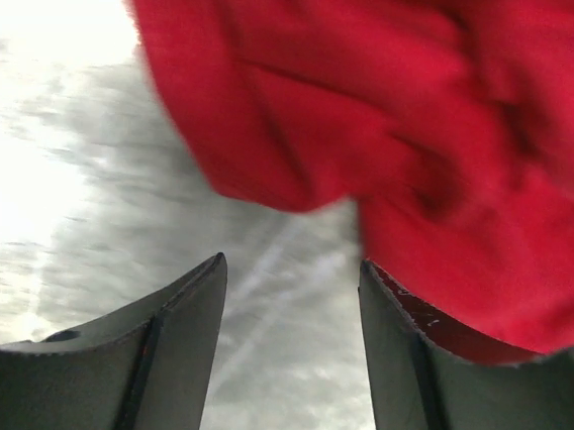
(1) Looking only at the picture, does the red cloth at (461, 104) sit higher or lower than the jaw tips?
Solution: In the picture, the red cloth at (461, 104) appears higher than the jaw tips.
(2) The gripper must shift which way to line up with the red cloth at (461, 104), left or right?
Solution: Easy: right.
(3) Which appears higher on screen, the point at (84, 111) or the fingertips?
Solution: The point at (84, 111) is higher in the camera image.
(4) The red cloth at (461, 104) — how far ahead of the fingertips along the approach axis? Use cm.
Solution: 3.1 cm forward.
